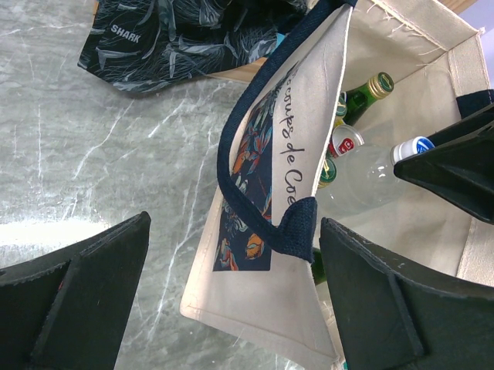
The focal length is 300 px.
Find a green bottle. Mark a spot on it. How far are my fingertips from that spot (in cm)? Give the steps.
Where the fingertips would meet: at (233, 222), depth: about 14.9 cm
Green bottle: at (380, 86), depth: about 33.4 cm
Forward = object depth - fingertip depth = 33.4 - 14.9 = 18.5 cm
Right of the fingertips: about 15.5 cm
Down from the fingertips: about -12.9 cm
Total distance = sqrt(forward^2 + right^2 + down^2) = sqrt(18.5^2 + 15.5^2 + (-12.9)^2) = 27.4 cm
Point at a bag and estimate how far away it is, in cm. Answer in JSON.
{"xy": [251, 289], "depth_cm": 26.4}
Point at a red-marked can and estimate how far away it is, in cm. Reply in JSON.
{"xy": [345, 138], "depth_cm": 36.2}
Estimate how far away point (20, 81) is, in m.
0.351
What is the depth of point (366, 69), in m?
0.366
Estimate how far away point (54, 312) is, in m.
0.077
